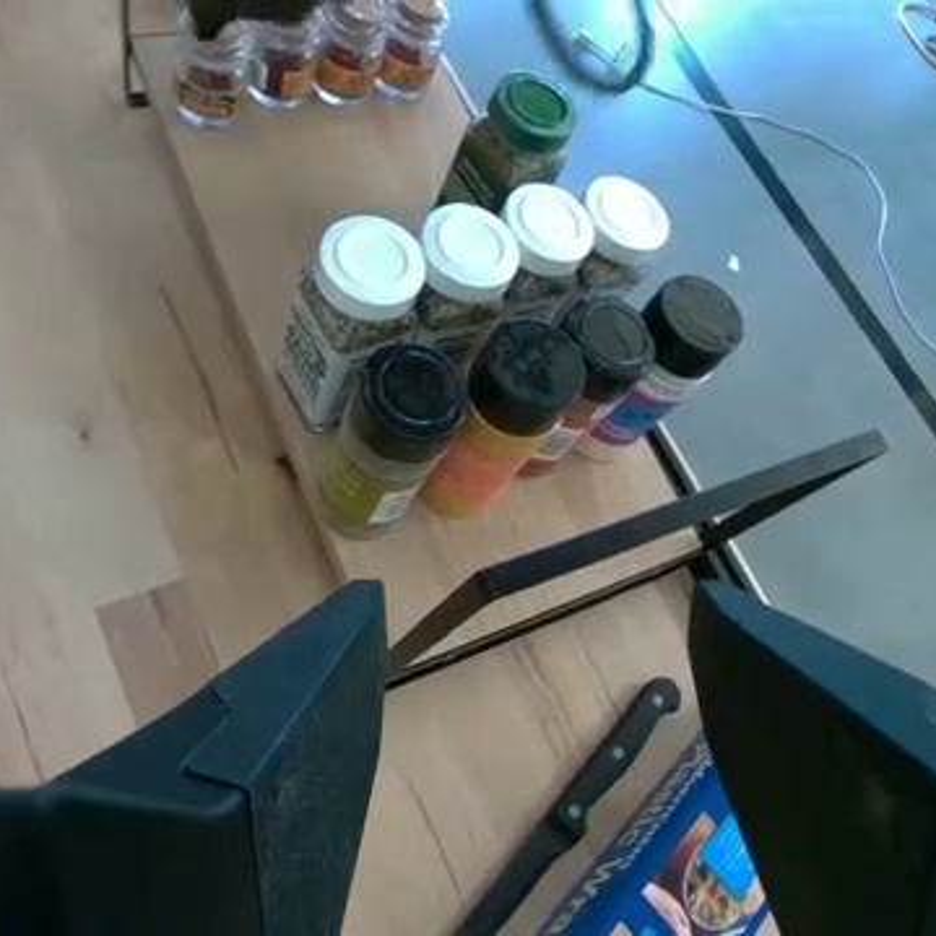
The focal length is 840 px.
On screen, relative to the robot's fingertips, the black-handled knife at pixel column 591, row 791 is lower.
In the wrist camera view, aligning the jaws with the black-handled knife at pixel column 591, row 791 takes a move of 5.4 cm right and 24.5 cm down.
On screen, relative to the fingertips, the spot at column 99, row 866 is lower.
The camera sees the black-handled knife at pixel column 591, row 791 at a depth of 42.5 cm.
